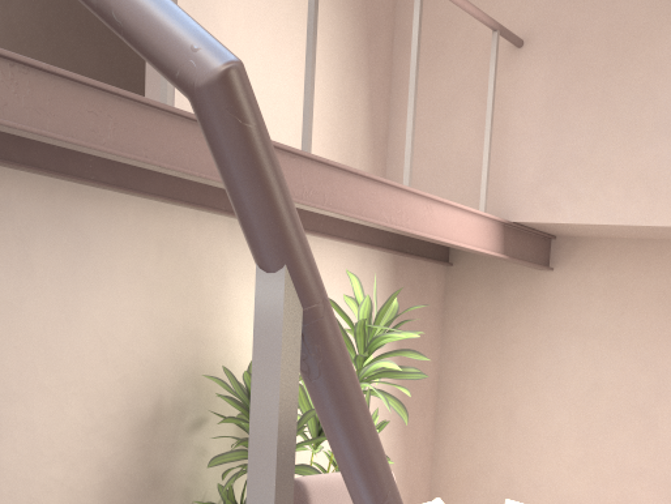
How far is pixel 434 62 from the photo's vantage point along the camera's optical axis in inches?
284

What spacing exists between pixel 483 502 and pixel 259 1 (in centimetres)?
325

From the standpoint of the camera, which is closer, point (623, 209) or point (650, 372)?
point (623, 209)

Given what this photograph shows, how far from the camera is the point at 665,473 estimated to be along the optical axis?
6.89m

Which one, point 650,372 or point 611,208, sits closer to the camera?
point 611,208

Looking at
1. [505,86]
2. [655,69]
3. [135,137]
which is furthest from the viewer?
[505,86]

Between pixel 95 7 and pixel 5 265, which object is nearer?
pixel 95 7

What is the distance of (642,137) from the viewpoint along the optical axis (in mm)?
6508

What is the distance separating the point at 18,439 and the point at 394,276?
302cm

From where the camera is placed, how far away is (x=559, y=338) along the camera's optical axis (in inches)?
289

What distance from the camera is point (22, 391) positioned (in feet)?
15.5

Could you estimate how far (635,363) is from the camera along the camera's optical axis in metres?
7.07

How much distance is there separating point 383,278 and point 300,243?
6.05 metres

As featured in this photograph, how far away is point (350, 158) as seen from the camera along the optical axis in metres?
6.95

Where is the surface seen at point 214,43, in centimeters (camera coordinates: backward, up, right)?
(-99, 15, -9)

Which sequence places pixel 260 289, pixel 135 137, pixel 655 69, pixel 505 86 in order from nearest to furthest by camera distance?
pixel 260 289, pixel 135 137, pixel 655 69, pixel 505 86

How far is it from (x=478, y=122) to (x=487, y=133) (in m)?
0.42

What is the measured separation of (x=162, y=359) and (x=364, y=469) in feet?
14.2

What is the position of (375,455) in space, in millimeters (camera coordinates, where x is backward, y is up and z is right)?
(-1171, -196, 37)

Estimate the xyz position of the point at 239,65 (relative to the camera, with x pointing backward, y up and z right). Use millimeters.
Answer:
(-982, 135, -70)

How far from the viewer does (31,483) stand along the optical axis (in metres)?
4.74

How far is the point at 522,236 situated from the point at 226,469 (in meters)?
2.34

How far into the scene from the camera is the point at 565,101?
22.2 feet
